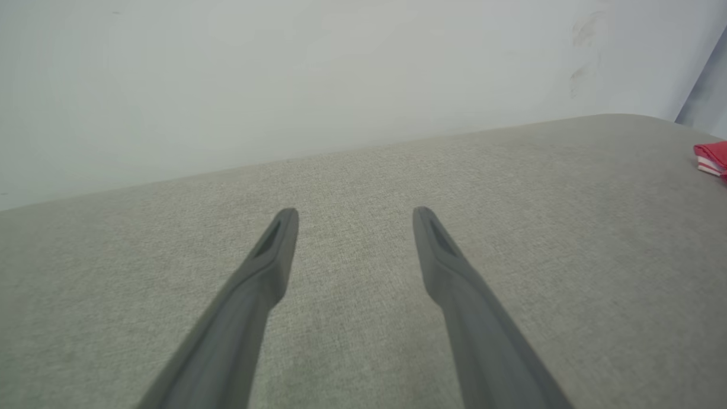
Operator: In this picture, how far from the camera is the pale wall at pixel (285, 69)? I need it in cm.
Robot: 47 centimetres
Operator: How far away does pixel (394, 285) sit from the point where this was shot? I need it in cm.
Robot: 18 centimetres
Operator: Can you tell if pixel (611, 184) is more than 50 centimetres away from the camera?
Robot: No
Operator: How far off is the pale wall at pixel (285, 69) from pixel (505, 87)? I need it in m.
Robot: 0.44 metres
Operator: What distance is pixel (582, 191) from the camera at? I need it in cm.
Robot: 25 centimetres
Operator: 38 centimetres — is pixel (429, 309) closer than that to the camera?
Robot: Yes
